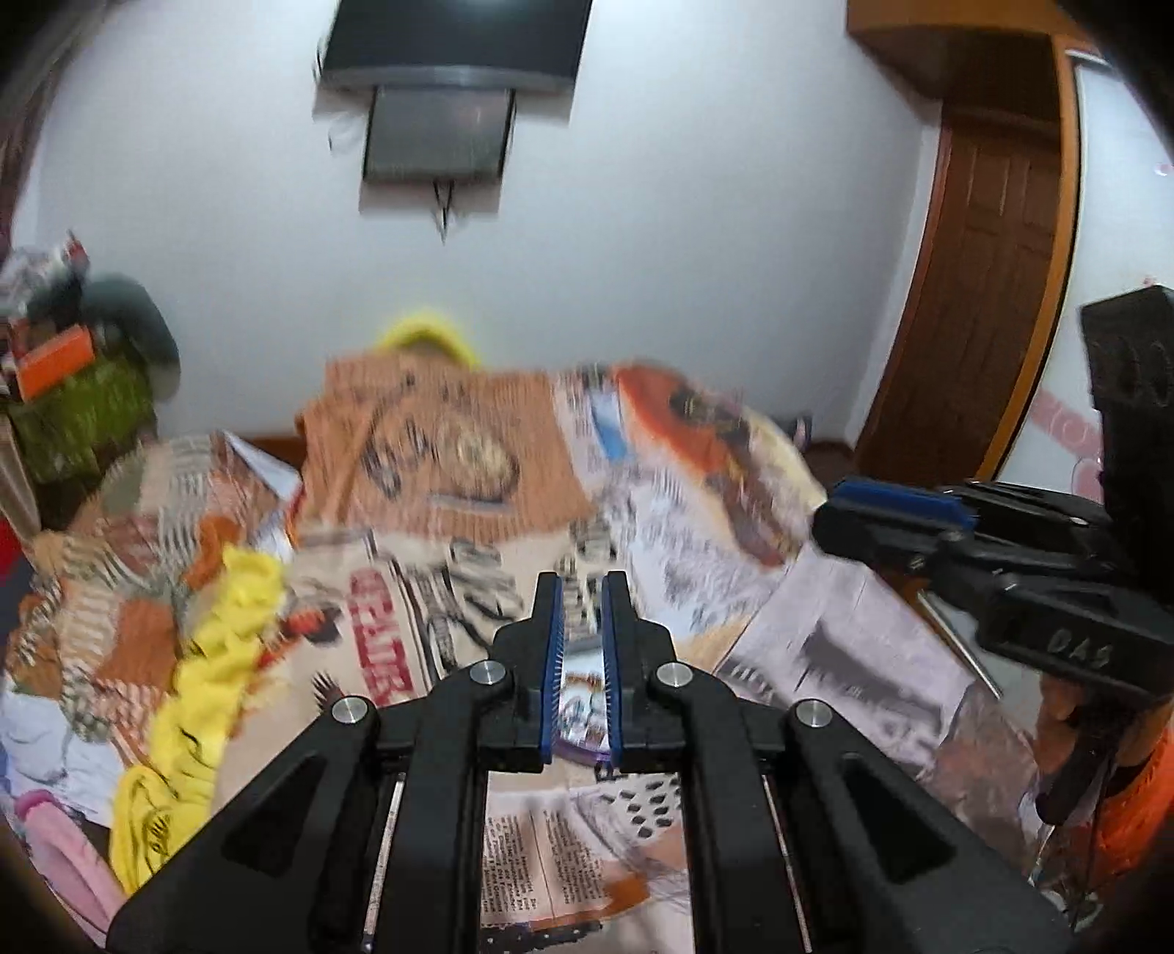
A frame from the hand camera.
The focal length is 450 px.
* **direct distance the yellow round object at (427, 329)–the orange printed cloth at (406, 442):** 0.86 m
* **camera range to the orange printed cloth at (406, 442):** 0.54 m
